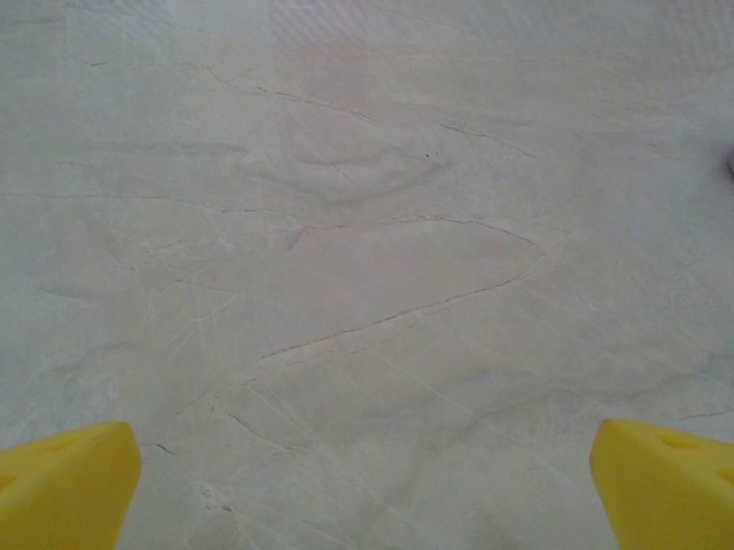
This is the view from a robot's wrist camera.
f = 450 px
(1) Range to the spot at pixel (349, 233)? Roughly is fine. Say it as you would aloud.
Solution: Nineteen centimetres
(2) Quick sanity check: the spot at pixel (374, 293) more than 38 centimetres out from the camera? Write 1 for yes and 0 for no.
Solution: 0
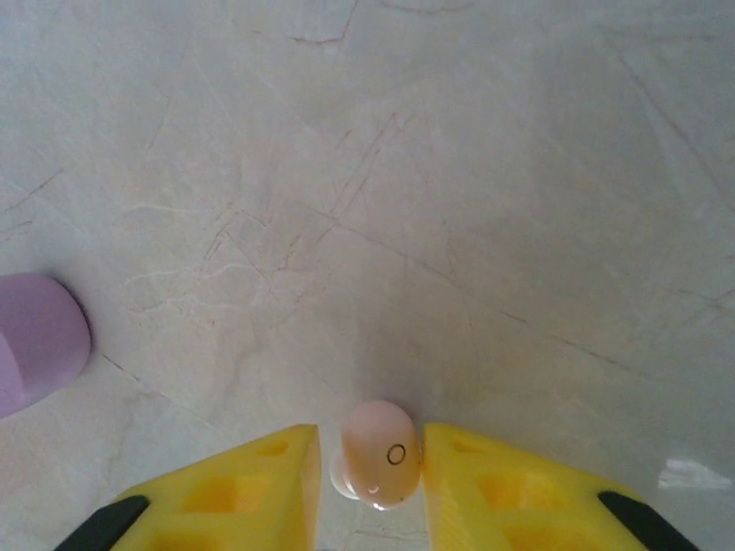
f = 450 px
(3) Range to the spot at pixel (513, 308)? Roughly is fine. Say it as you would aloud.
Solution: Eight centimetres
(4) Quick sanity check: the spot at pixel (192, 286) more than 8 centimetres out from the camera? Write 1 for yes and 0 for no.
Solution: 1
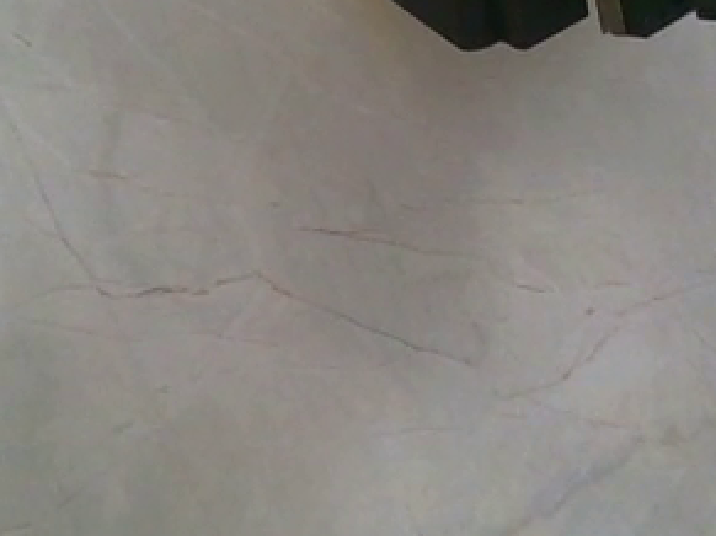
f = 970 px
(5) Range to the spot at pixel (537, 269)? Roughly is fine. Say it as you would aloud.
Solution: Twenty-six centimetres
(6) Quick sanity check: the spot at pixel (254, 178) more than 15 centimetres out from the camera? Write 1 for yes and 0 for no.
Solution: 1
